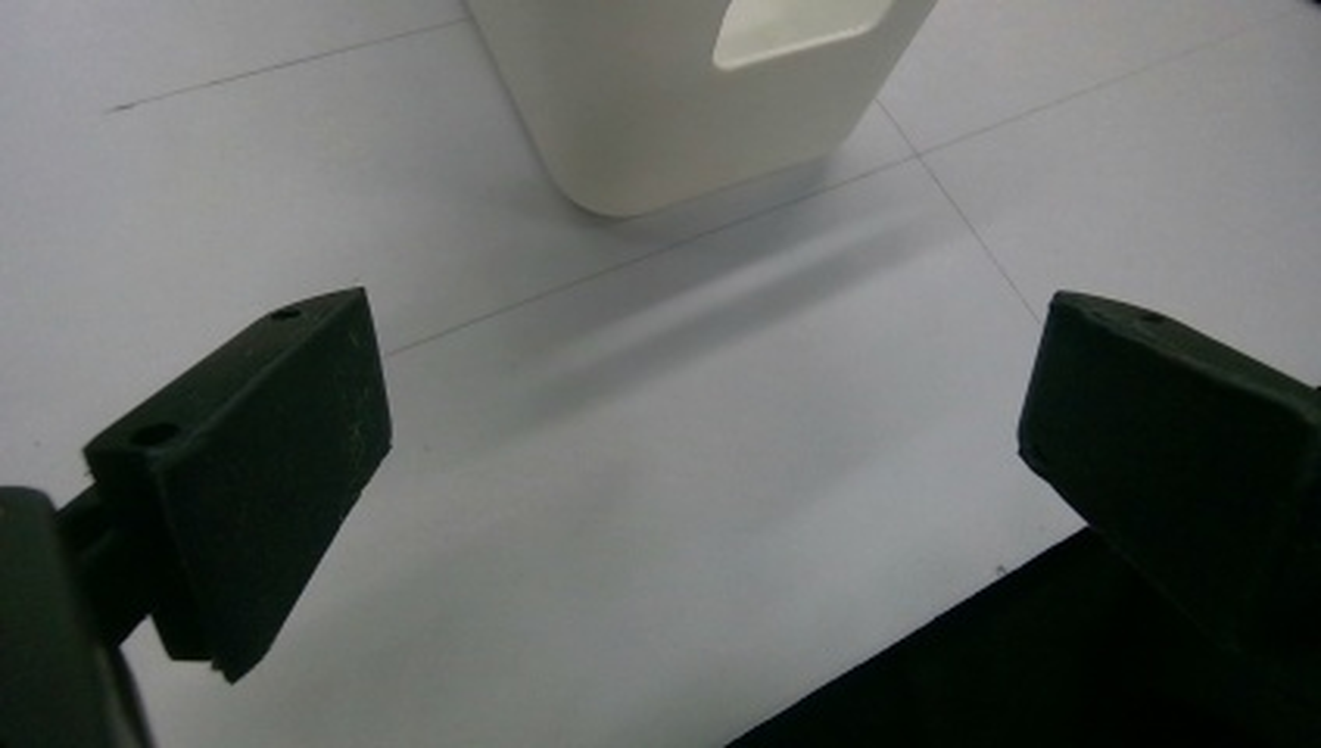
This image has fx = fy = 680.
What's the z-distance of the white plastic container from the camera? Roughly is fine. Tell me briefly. Around 13 cm.
